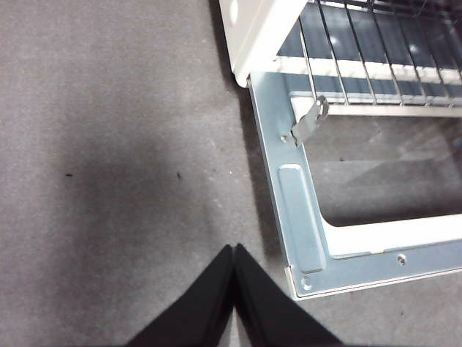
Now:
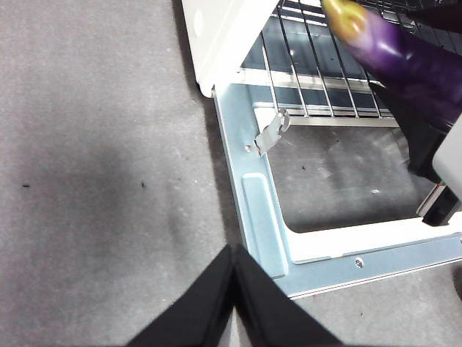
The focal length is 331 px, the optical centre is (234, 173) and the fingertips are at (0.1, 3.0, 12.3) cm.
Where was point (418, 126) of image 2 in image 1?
out of view
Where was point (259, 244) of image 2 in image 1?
[295, 237]
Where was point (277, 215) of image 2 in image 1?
[314, 208]
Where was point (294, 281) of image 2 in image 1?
[331, 276]
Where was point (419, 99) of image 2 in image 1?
out of view
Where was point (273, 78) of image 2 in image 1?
[312, 66]
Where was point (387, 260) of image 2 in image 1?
[431, 257]
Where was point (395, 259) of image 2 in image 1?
[440, 257]
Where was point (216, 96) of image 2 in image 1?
[252, 85]
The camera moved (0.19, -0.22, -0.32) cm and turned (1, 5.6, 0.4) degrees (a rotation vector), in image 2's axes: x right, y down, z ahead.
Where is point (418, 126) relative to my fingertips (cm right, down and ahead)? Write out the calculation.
In image 1: out of view, so can't triangulate
Depth ≈ 22.5 cm
Right of the camera = (x − centre x) × depth / focal length = (418 − 234) × 22.5 / 331 = 12.5 cm
Down from the camera = (y − centre y) × depth / focal length = (126 − 173) × 22.5 / 331 = -3.2 cm
Offset = (right, down, depth) − fingertips = (12.5, -3.2, 22.5) − (0.1, 3.0, 12.3) = (12.4, -6.2, 10.2) cm
Between the fingers? no
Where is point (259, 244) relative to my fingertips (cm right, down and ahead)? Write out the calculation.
In image 1: (295, 237)
Lens distortion: small
With the camera's turn undone = (295, 237) rotated by (-1, -5.6, -0.4) degrees = (263, 242)
Shift in x = 263 − 259 = 4 px, too small to triangulate
Depth ≈ 21.7 cm
Right of the camera = (x − centre x) × depth / focal length = (259 − 234) × 21.7 / 331 = 1.6 cm
Down from the camera = (y − centre y) × depth / focal length = (244 − 173) × 21.7 / 331 = 4.7 cm
Offset = (right, down, depth) − fingertips = (1.6, 4.7, 21.7) − (0.1, 3.0, 12.3) = (1.5, 1.7, 9.4) cm
Between the fingers? no
